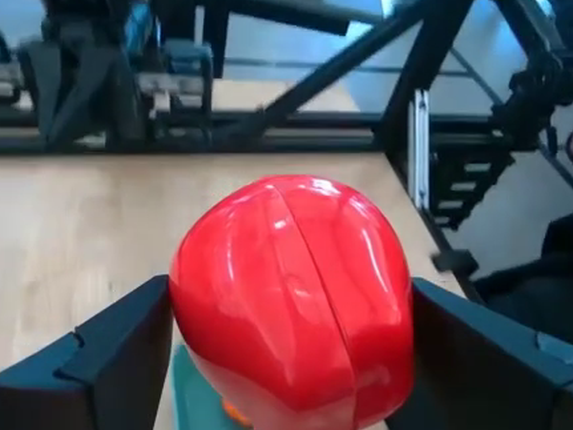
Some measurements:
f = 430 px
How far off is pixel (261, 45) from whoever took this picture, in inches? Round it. About 89 in
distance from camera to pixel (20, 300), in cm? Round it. About 39 cm
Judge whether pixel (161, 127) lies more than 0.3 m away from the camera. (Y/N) Y
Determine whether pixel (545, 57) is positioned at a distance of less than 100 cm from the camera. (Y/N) Y
